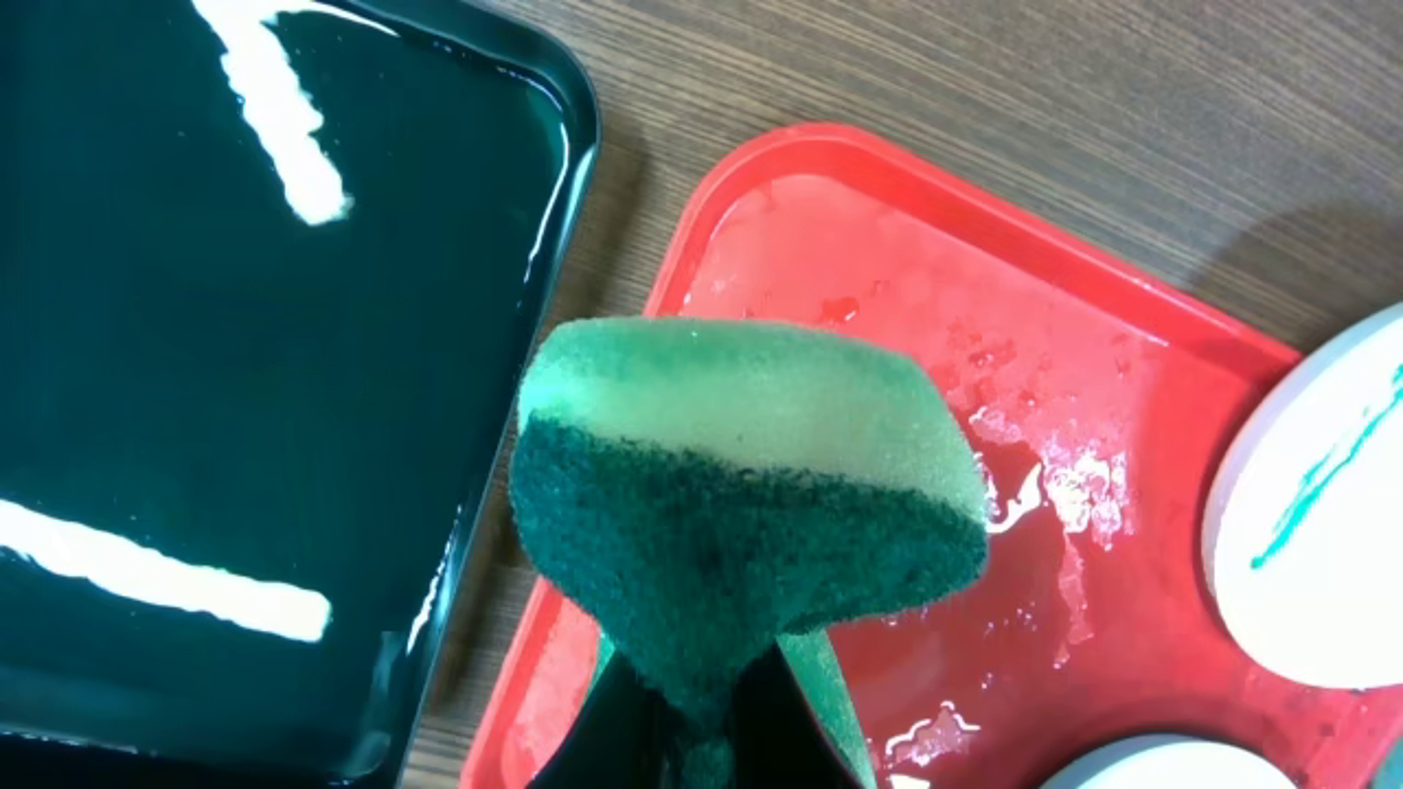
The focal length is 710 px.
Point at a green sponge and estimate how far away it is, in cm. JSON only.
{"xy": [746, 494], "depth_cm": 6.9}
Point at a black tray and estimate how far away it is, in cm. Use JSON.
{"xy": [220, 329], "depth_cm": 21.9}
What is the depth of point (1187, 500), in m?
0.30
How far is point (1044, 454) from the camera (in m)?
0.28
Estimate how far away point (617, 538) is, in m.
0.07
